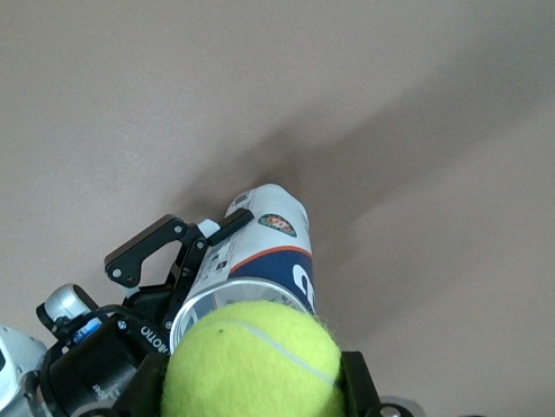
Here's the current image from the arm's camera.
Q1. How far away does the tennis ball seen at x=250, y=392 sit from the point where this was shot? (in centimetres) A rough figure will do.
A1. 13 centimetres

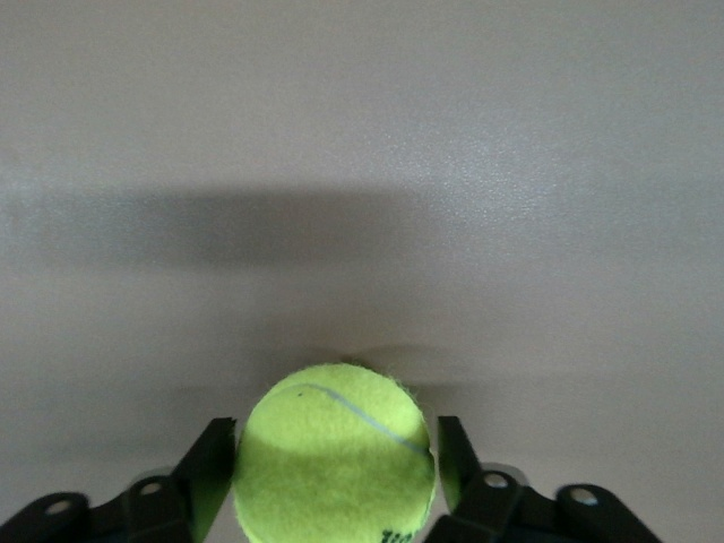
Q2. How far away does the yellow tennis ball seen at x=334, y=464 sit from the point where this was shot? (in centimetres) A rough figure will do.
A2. 13 centimetres

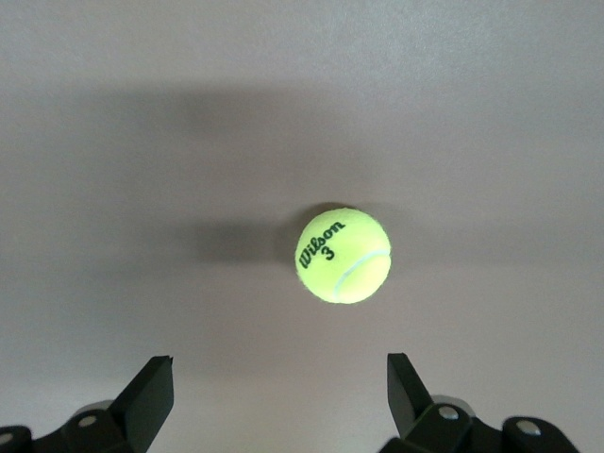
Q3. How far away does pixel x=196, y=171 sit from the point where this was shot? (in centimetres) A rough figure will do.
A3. 27 centimetres

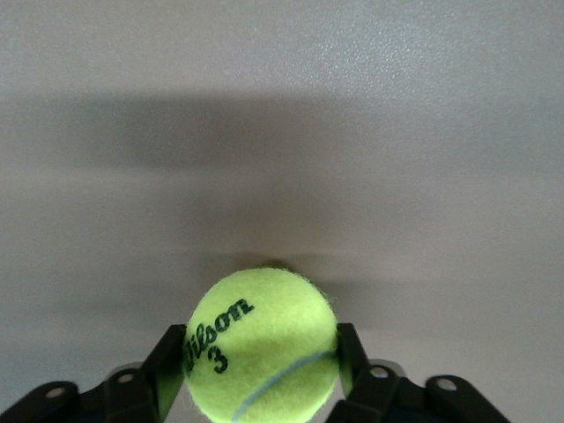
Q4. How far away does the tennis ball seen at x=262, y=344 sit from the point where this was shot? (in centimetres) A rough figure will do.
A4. 12 centimetres

